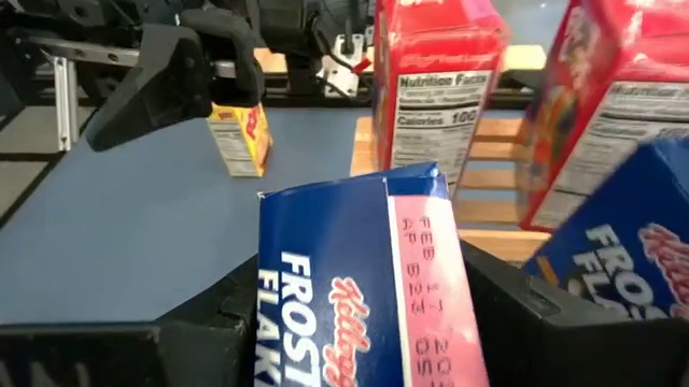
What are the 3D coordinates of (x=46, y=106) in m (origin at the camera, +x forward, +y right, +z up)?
(0.632, -0.542, 0.152)

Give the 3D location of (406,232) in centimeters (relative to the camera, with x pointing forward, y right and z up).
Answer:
(6.1, 1.1, -0.8)

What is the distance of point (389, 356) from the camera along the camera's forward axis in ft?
0.174

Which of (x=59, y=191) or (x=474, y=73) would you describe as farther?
(x=59, y=191)

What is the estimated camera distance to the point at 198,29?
196 mm

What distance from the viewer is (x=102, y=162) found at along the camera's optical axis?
1.720ft

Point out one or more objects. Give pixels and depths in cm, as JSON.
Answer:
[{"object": "blue cereal box", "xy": [355, 290], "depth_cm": 5.7}]

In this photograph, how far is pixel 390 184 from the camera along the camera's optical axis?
2.64 inches

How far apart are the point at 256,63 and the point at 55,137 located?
55.1 cm

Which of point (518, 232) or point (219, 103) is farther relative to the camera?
point (219, 103)

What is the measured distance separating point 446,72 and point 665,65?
0.071m

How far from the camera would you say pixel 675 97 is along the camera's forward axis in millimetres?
122

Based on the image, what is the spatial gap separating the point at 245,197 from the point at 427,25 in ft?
1.239

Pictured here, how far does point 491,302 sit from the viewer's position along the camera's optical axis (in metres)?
0.073

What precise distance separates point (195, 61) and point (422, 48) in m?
0.137

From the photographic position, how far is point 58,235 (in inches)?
17.47

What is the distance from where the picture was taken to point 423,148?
0.157 meters

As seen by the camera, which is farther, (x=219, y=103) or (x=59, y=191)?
(x=59, y=191)
